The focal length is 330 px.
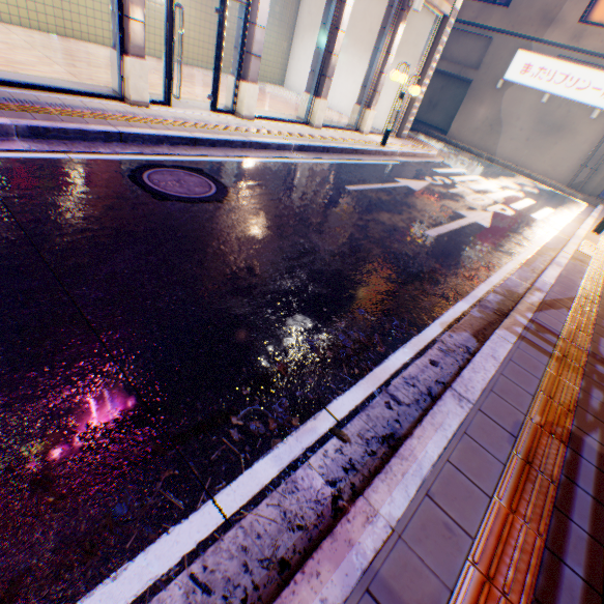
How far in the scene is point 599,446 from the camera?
8.95 feet

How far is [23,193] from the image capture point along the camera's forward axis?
3809mm

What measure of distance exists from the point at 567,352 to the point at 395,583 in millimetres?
3593

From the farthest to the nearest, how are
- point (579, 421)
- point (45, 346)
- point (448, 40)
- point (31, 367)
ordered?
1. point (448, 40)
2. point (579, 421)
3. point (45, 346)
4. point (31, 367)

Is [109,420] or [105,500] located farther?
[109,420]

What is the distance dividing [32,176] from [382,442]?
495 cm

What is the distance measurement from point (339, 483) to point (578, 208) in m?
18.9

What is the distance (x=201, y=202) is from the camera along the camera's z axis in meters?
4.86

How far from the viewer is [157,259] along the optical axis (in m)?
3.50

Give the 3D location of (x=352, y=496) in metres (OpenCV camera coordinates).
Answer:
(0.32, 1.23, 2.05)

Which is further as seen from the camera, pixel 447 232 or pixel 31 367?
pixel 447 232

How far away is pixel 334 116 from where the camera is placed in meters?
14.9

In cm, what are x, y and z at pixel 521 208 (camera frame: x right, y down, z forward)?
(753, -318, 1127)

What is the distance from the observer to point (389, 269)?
4782 mm

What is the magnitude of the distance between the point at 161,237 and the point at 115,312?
4.42 feet

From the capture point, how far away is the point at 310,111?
1079 cm

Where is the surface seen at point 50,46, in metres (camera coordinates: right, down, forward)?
(-7.02, -7.13, 9.63)

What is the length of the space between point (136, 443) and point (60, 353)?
913 mm

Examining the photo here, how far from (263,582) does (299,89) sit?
20279mm

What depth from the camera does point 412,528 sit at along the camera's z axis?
1805 millimetres

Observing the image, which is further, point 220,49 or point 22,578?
point 220,49

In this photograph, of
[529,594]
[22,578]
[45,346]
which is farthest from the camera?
[45,346]

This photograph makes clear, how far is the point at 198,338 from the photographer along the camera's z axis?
279 cm
